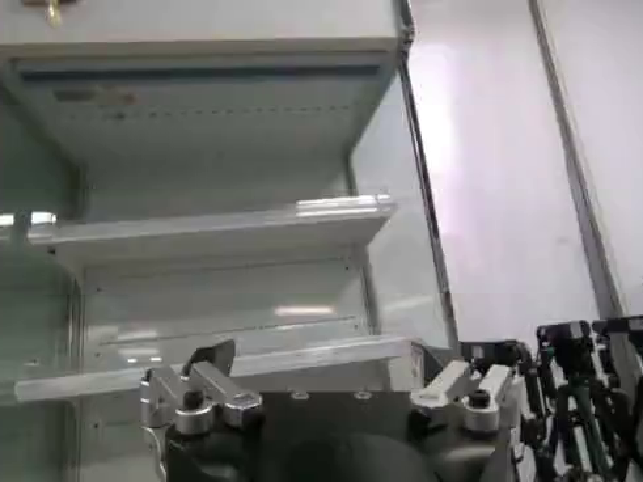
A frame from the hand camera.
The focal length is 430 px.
Looking at the spot at pixel (451,132) and the spot at pixel (256,25), the camera sits closer to the spot at pixel (256,25).
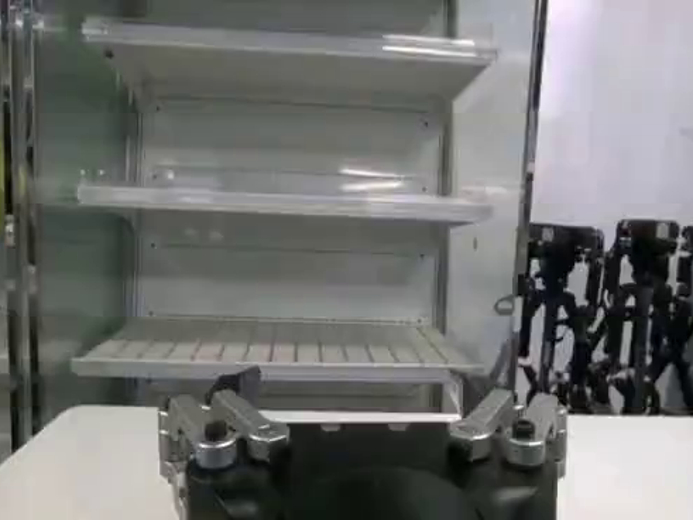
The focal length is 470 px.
Looking at the spot at pixel (600,64) and the spot at pixel (683,385), the camera sits closer to the spot at pixel (683,385).
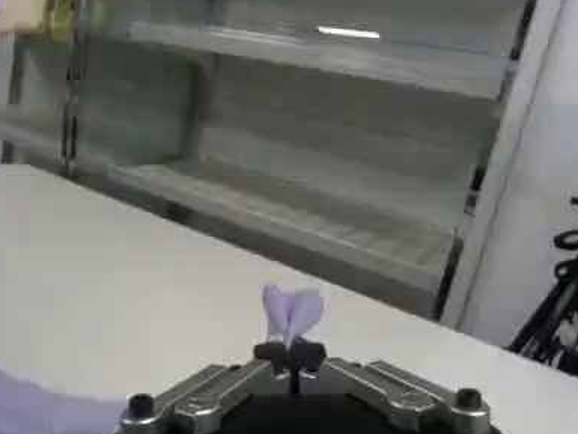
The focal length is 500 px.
Looking at the spot at pixel (235,321) and the spot at pixel (541,276), the camera sits closer to the spot at pixel (235,321).
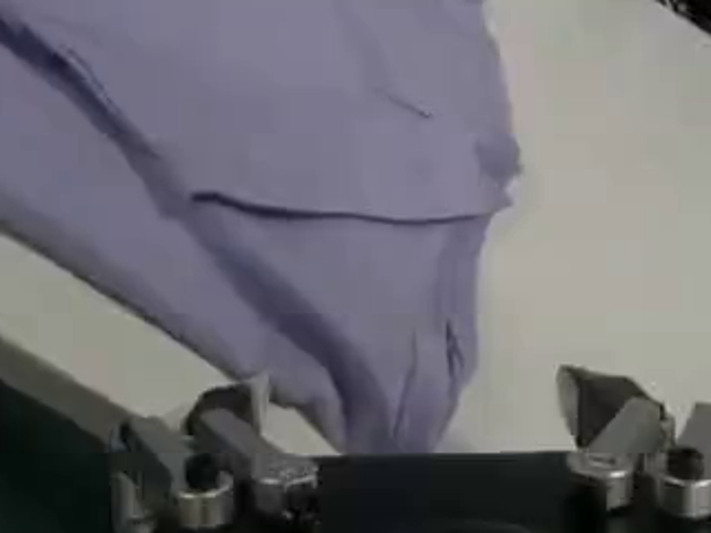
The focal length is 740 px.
Looking at the spot at pixel (138,296) and the spot at pixel (505,223), the camera sits closer to the spot at pixel (138,296).
